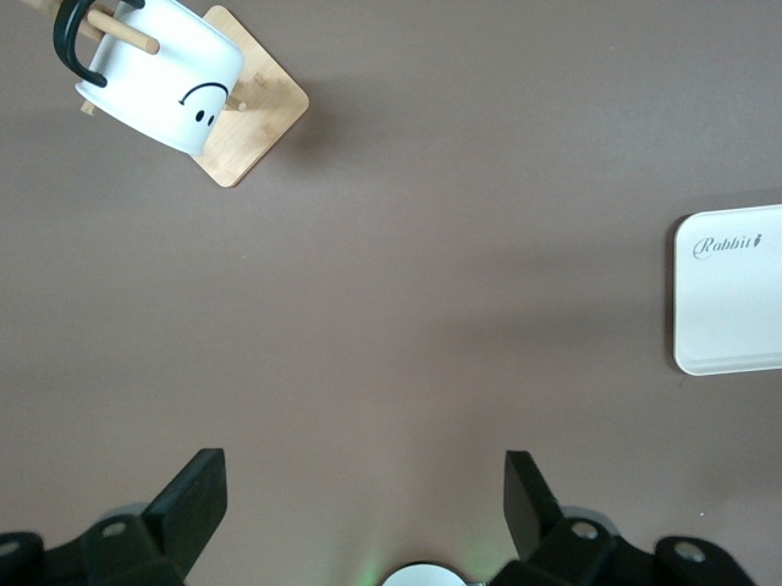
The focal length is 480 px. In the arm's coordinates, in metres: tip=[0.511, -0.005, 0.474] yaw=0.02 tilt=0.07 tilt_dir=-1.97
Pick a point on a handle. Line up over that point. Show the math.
Handle: at (66, 48)
Going straight down, the gripper lands at: (397, 290)
Gap right in the image ≈ -0.193 m
Gap up in the image ≈ 0.201 m
Image right, in the arm's axes = (cos(yaw), sin(yaw)) = (cos(0.02), sin(0.02)) = (1.000, 0.020)
Image up, in the arm's axes = (-sin(yaw), cos(yaw)) = (-0.020, 1.000)
Move = gap right * image right + gap up * image up = -0.193 * (1.000, 0.020) + 0.201 * (-0.020, 1.000) = (-0.197, 0.197) m
Goal = tip + move = (0.511, -0.005) + (-0.197, 0.197) = (0.314, 0.192) m
Length of the move = sqrt((-0.197)^2 + 0.197^2) = 0.279 m
Lined up before moving (within 0.02 m)? 0.279 >= 0.02, so no
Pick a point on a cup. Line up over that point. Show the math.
Cup: at (169, 94)
Going straight down, the gripper lands at: (397, 290)
Gap right in the image ≈ -0.143 m
Gap up in the image ≈ 0.178 m
Image right, in the arm's axes = (cos(yaw), sin(yaw)) = (cos(0.02), sin(0.02)) = (1.000, 0.020)
Image up, in the arm's axes = (-sin(yaw), cos(yaw)) = (-0.020, 1.000)
Move = gap right * image right + gap up * image up = -0.143 * (1.000, 0.020) + 0.178 * (-0.020, 1.000) = (-0.147, 0.175) m
Goal = tip + move = (0.511, -0.005) + (-0.147, 0.175) = (0.364, 0.170) m
Length of the move = sqrt((-0.147)^2 + 0.175^2) = 0.229 m
Lined up before moving (within 0.02 m)? 0.229 >= 0.02, so no
